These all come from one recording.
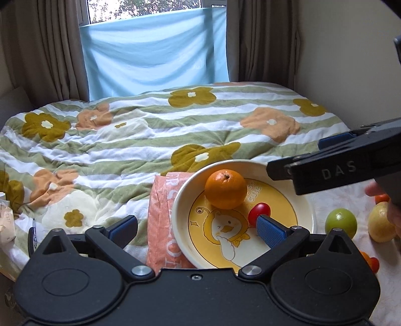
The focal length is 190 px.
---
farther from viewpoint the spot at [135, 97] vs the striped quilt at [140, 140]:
spot at [135, 97]
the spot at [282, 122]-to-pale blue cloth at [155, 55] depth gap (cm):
39.5
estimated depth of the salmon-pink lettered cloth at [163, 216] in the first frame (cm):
26.7
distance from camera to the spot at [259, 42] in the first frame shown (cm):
108.6
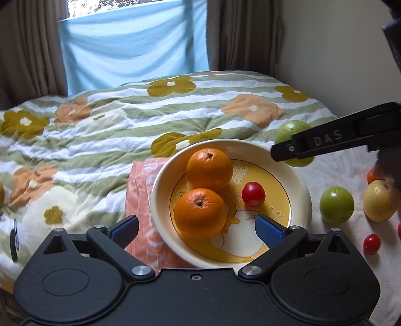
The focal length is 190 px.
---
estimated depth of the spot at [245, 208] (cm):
23.5
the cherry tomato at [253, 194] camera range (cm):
22.2
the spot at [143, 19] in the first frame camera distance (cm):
96.4
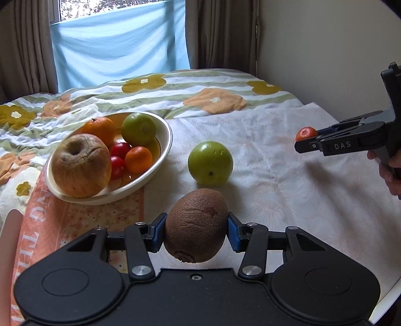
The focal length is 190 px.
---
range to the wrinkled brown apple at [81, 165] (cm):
15.5
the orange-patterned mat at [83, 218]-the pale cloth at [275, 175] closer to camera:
orange-patterned mat
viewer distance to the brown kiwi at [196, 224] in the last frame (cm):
11.5
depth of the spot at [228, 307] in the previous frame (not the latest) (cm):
4.5
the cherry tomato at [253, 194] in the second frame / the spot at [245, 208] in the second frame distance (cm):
2.5
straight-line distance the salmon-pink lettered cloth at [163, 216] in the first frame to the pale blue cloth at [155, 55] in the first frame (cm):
135.3
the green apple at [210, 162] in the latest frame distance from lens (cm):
20.6
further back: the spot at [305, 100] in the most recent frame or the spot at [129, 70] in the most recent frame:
spot at [129, 70] in the most recent frame
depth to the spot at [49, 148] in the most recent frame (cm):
63.1
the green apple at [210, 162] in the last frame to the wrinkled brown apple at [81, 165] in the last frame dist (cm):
13.5
